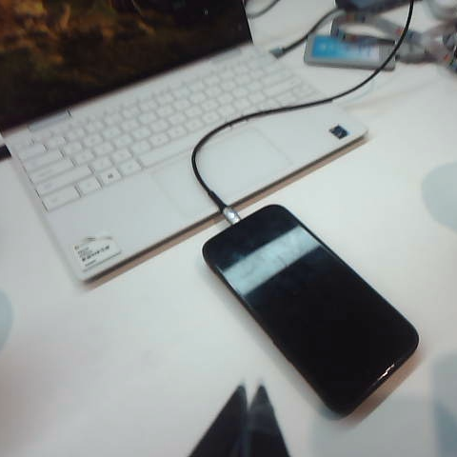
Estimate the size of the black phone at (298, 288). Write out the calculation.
Physical size: about 16.2 cm
Endpoints: (237, 223), (384, 381)
Apparent size = sqrt((384 - 237)^2 + (381 - 223)^2) = 216 px
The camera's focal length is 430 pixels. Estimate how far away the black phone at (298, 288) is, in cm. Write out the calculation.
Distance = focal length * physical size / apparent size = 430 * 16.2 / 216 = 32.2 cm
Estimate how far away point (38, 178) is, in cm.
38.6
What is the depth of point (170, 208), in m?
0.367
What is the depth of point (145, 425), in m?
0.266
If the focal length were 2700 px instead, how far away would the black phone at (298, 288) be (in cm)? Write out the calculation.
Distance = focal length * physical size / apparent size = 2700 * 16.2 / 216 = 202.5 cm
